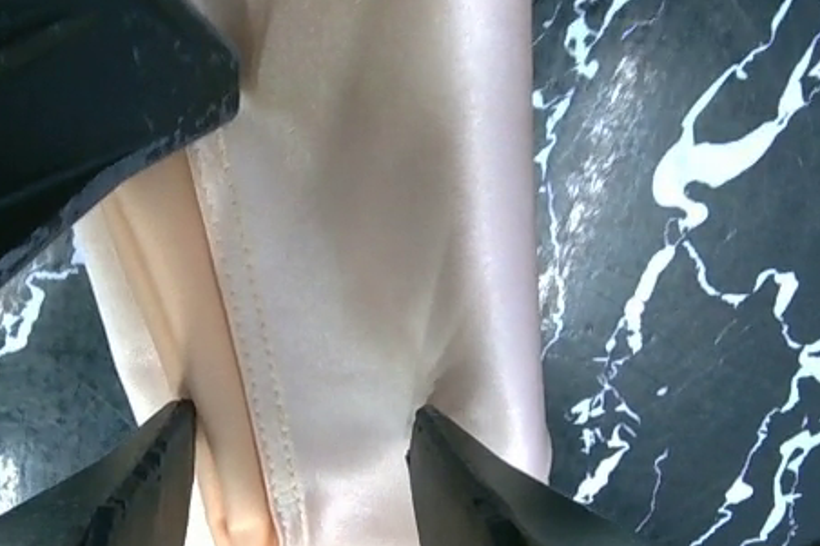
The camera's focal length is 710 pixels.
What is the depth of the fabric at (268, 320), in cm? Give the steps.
True size: about 8.6 cm
Edges: (105, 326), (535, 311)
Apparent size = sqrt((535 - 105)^2 + (326 - 311)^2) = 430 px
Depth = focal length * true size / apparent size = 710 * 8.6 / 430 = 14.2 cm
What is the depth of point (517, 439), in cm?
14.8
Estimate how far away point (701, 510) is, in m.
0.187
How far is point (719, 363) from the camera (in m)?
0.165
